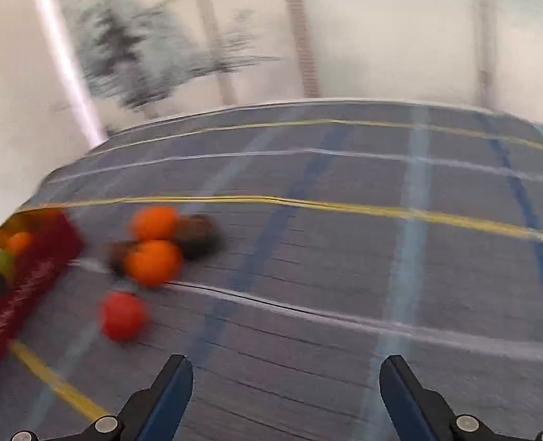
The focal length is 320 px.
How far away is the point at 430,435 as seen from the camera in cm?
5.7

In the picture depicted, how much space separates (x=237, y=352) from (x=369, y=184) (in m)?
0.19

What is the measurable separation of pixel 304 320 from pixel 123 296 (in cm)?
11.6

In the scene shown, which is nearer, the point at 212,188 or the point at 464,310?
the point at 464,310

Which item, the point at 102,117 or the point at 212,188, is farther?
the point at 102,117

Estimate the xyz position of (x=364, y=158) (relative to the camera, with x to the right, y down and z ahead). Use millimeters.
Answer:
(97, -68, 324)

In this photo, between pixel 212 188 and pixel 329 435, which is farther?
pixel 212 188

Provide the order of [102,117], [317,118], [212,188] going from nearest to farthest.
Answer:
1. [212,188]
2. [317,118]
3. [102,117]

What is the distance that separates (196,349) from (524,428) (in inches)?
7.17

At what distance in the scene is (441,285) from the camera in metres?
0.17

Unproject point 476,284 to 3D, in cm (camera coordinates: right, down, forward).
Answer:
(12.6, 3.5, 16.4)

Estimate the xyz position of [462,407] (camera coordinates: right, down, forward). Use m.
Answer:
(0.089, 0.082, 0.108)

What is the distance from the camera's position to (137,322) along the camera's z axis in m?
0.18

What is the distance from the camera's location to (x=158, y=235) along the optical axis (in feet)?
0.79

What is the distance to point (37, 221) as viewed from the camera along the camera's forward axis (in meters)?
0.34

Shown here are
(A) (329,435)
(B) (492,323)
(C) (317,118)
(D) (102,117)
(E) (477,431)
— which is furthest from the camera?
(D) (102,117)

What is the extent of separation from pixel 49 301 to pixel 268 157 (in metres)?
0.28

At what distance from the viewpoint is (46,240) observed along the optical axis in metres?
0.26

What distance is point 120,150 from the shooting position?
0.60 meters

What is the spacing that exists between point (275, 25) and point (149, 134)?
53.8 centimetres

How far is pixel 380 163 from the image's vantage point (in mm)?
310

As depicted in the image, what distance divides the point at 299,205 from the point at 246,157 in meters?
0.14

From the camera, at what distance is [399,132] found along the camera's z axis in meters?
0.37
